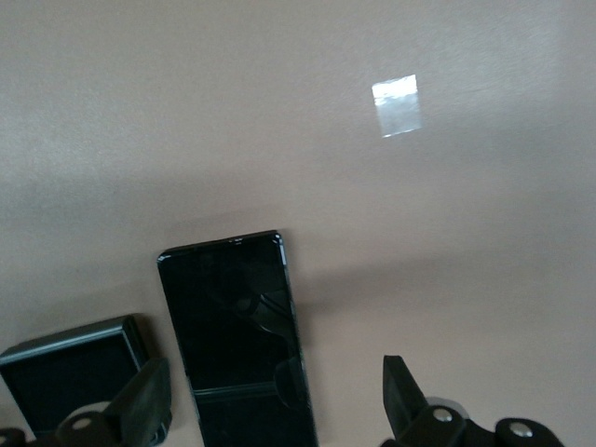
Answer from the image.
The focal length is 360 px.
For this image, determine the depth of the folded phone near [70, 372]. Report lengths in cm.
About 20.7 centimeters
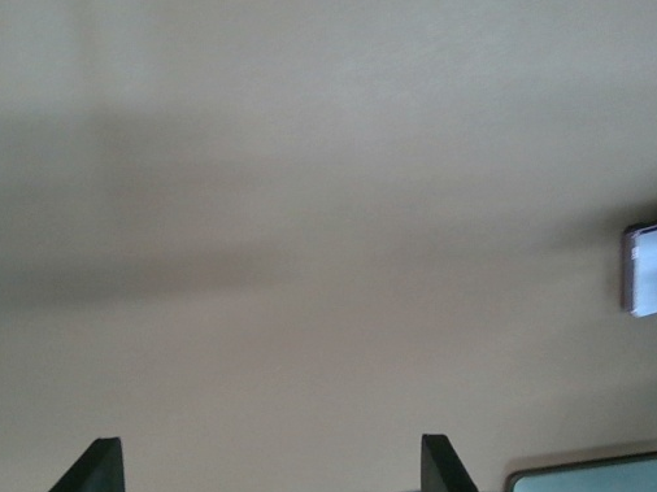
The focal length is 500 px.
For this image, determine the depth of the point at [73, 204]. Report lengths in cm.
About 35.7 centimeters
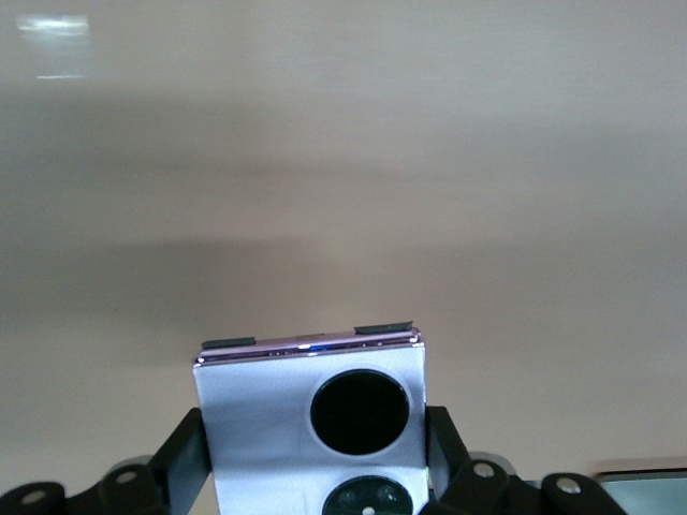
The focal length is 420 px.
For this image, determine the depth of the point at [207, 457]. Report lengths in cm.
About 14.5 centimeters
